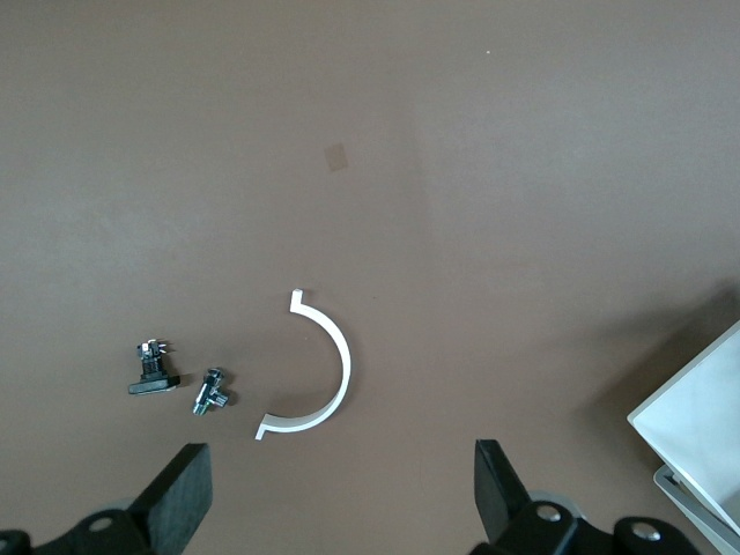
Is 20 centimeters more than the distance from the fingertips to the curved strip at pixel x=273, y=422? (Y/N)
N
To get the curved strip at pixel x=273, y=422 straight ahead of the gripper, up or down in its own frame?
down
